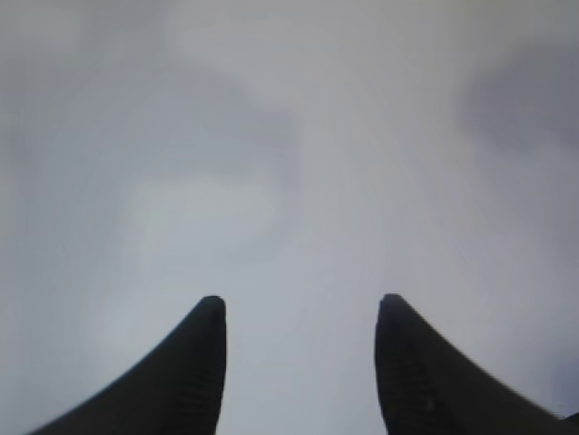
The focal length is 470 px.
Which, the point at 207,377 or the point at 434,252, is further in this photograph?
the point at 434,252

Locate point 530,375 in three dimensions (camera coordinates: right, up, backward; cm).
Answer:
(16.0, -10.4, -31.5)

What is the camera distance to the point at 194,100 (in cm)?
32.2

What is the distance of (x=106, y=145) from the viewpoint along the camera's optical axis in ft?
1.09

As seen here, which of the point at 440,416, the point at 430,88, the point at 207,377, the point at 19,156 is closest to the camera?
the point at 440,416

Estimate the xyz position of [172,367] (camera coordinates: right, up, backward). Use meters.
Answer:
(-0.021, -0.027, -0.085)

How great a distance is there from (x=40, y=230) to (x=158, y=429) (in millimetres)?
319

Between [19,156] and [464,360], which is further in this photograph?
[19,156]

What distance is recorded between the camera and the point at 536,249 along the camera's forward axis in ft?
1.01

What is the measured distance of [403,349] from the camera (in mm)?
95

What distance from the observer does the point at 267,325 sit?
1.086 ft

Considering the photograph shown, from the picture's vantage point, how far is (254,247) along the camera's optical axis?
32.7 centimetres

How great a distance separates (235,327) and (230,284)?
0.102 feet

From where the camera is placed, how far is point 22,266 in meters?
0.34

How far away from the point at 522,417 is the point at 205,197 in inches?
10.94

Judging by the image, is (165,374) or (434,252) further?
(434,252)

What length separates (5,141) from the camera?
1.109ft

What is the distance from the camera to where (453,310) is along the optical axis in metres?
0.32

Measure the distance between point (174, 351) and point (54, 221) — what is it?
291mm

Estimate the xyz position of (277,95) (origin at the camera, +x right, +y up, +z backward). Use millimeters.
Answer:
(-8, 83, -316)

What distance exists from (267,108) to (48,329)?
22.6cm

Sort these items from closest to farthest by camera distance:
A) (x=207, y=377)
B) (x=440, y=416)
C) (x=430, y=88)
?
(x=440, y=416) < (x=207, y=377) < (x=430, y=88)

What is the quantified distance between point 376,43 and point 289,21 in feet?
0.20
